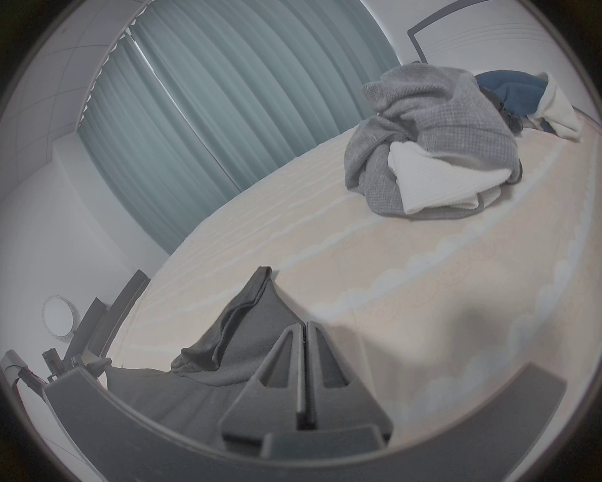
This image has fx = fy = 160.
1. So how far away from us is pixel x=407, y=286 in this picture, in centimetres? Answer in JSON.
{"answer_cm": 9.6}
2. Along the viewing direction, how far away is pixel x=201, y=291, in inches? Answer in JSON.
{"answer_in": 10.8}
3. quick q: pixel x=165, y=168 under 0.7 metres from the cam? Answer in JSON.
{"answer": false}
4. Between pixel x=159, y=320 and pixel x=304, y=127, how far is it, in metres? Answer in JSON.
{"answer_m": 1.389}
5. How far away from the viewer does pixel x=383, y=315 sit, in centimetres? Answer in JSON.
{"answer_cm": 9.3}
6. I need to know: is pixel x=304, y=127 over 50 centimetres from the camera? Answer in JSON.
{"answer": true}
